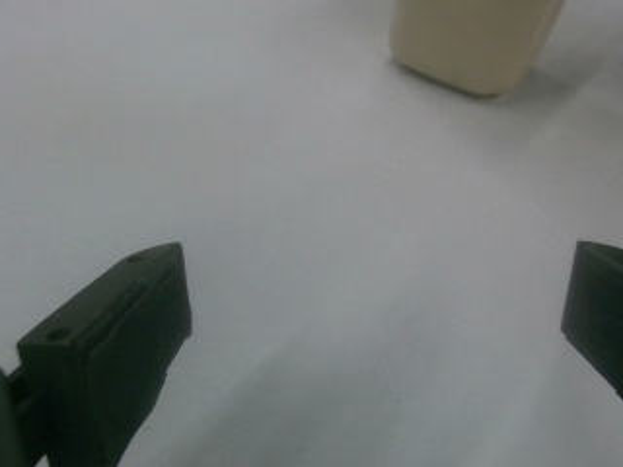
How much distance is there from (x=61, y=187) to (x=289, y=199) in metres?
0.095

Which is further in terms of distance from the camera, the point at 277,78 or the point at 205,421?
the point at 277,78

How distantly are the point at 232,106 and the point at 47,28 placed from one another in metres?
0.144

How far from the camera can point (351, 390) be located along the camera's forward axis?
0.130 metres

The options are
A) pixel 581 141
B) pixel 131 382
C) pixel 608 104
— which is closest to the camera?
pixel 131 382

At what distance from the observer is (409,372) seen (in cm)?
13.3

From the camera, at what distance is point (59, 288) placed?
5.93 inches

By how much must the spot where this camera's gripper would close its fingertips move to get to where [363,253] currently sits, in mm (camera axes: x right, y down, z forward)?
(4, 0, 51)

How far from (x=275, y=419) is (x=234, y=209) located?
0.282 ft

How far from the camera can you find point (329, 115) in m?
0.222

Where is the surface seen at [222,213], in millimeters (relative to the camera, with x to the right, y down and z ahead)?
(-36, -8, 176)

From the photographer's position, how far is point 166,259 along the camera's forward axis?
81mm

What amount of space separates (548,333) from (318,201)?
3.98 inches

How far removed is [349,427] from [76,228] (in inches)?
4.96

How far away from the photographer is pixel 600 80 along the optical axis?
259mm

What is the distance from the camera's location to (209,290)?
5.97 inches

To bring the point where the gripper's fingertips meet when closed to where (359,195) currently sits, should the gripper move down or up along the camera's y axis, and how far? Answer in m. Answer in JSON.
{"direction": "up", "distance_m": 0.024}

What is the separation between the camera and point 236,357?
0.136m

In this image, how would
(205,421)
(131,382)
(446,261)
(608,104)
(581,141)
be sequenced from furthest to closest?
(608,104) > (581,141) > (446,261) > (205,421) > (131,382)

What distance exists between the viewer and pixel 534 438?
12.1 centimetres

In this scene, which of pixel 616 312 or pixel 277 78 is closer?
pixel 616 312

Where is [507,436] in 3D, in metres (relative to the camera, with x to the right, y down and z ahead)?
(0.058, 0.060, 0.121)

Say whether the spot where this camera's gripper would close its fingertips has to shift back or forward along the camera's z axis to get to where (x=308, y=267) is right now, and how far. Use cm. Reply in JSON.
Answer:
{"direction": "forward", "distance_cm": 4.6}

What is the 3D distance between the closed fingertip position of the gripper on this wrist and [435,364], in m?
0.048

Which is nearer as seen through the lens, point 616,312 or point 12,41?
point 616,312

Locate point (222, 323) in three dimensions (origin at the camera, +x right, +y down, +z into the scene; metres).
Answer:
(-0.029, 0.030, 0.144)

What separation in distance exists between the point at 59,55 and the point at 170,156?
11.7 centimetres
